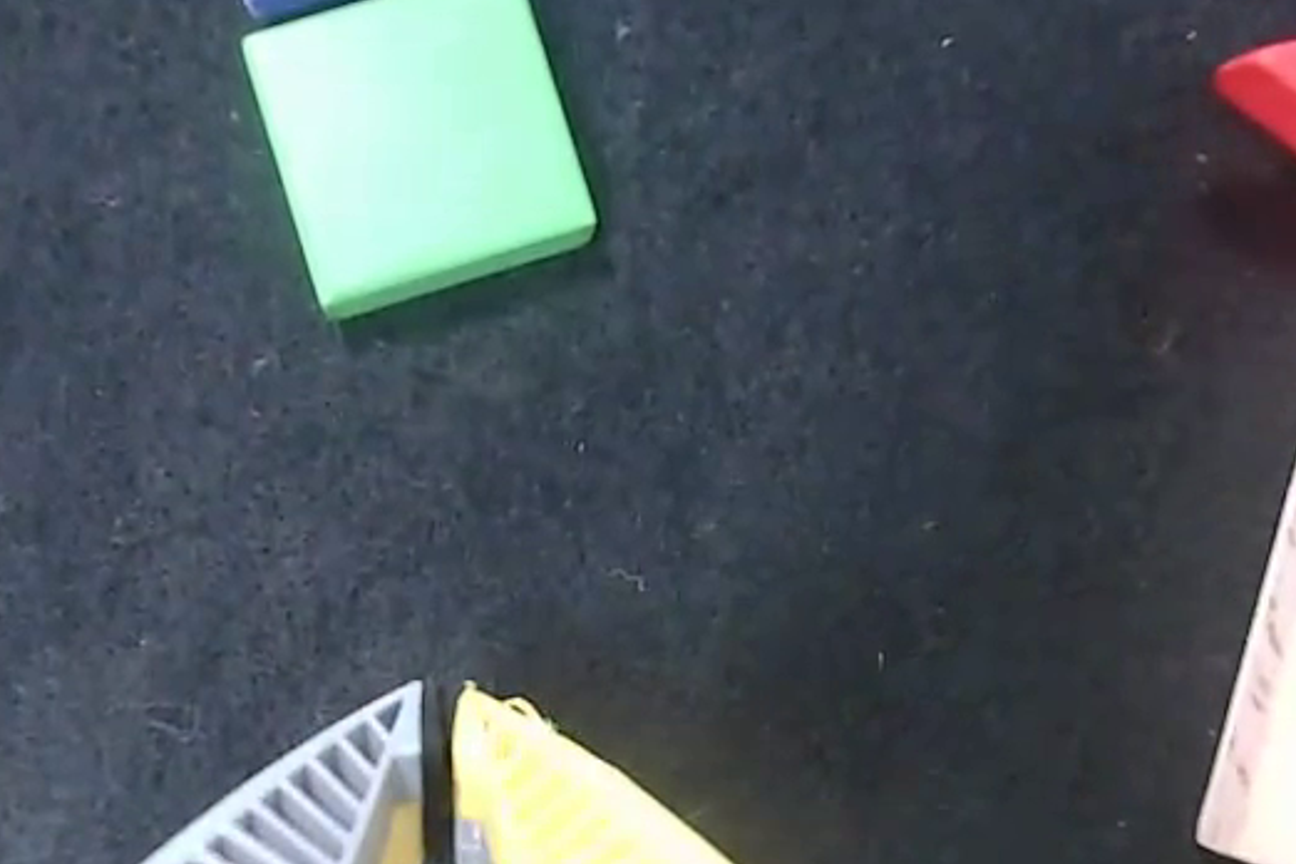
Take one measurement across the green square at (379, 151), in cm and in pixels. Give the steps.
True size ~ 3.9 cm
Opposite edges: (281, 182), (558, 96)
Size in pixels = sqrt((558 - 281)**2 + (182 - 96)**2) = 290 px
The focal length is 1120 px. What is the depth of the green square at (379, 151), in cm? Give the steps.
Distance from the camera = focal length * true size / size in pixels = 1120 * 3.9 / 290 = 15.1 cm
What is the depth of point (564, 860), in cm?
10.5
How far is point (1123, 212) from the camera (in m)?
0.16
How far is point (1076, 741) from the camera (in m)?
0.15
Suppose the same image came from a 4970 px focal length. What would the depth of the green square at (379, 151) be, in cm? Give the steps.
Distance from the camera = focal length * true size / size in pixels = 4970 * 3.9 / 290 = 66.8 cm
